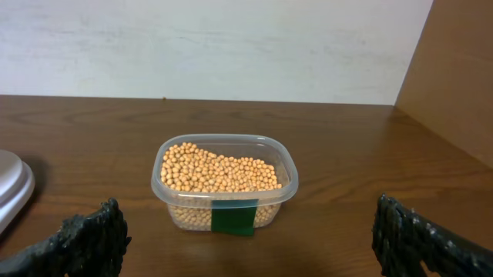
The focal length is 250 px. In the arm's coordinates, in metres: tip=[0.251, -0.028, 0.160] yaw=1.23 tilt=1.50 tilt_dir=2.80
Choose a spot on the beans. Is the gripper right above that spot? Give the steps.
Beans: pixel (219, 171)
Where the gripper would land: below the image
Gap right in the image ≈ -0.023 m
Gap up in the image ≈ 0.178 m
Image right, in the arm's axes = (cos(yaw), sin(yaw)) = (cos(1.23), sin(1.23)) = (0.334, 0.942)
Image up, in the arm's axes = (-sin(yaw), cos(yaw)) = (-0.942, 0.334)
Move = gap right × image right + gap up × image up = -0.023 × (0.334, 0.942) + 0.178 × (-0.942, 0.334) = (-0.175, 0.038) m
New position = tip + move = (0.251, -0.028) + (-0.175, 0.038) = (0.076, 0.010) m
Distance to move = √((-0.175)² + 0.038²) = 0.179 m
Lined up (within 0.02 m)? 0.179 ≥ 0.02, so no
